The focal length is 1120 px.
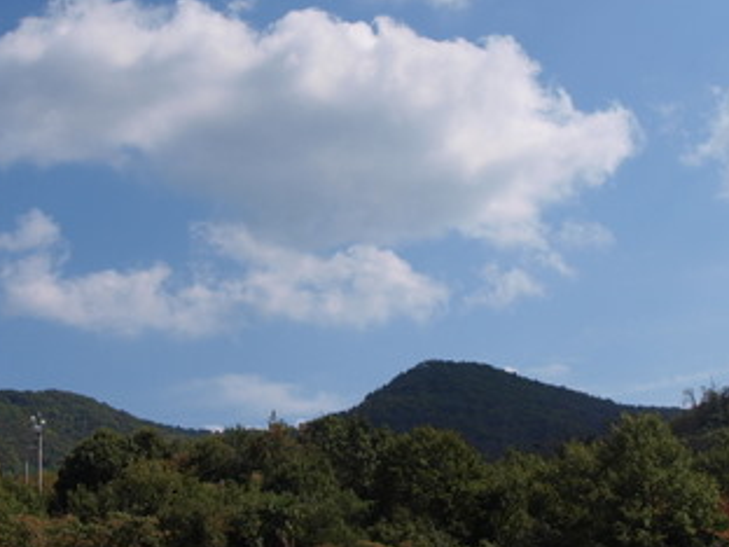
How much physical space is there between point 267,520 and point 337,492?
40.1ft

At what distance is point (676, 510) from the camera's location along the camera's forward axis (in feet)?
177

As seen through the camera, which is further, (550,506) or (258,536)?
(550,506)

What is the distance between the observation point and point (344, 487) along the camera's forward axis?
2954 inches

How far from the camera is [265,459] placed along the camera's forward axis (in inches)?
2941

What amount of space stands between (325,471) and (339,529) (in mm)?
16955

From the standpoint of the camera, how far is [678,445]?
59.1 meters

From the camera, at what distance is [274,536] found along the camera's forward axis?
5517 cm

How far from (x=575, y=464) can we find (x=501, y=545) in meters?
6.08

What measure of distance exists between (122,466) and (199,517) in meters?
24.3

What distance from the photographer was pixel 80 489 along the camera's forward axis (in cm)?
6938

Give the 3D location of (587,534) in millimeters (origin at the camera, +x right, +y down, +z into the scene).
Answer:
(10823, 12793, 56663)

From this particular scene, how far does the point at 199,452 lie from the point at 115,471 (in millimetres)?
6111

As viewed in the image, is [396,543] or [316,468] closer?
[396,543]

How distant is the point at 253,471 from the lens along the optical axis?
74399 mm

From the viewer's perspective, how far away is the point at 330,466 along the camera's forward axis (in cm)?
7608

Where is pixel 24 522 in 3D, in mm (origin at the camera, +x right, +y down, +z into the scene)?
(-16731, 12269, 53990)

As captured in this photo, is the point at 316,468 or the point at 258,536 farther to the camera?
the point at 316,468

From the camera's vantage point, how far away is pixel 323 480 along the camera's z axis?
2747 inches

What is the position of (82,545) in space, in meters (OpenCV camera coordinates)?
(-13.31, 12.86, 52.08)

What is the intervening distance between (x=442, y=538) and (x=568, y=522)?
655 centimetres
